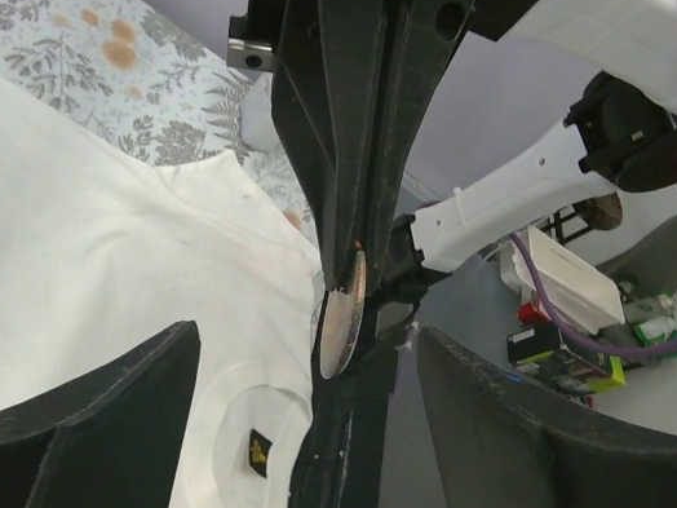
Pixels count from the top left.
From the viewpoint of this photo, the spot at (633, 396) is 91.7 inches away.
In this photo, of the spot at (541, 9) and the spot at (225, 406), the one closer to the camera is the spot at (541, 9).
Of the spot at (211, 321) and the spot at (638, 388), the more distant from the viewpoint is the spot at (638, 388).
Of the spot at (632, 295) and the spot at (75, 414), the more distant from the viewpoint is the spot at (632, 295).
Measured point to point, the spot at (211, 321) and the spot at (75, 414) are 17.7 inches apart.
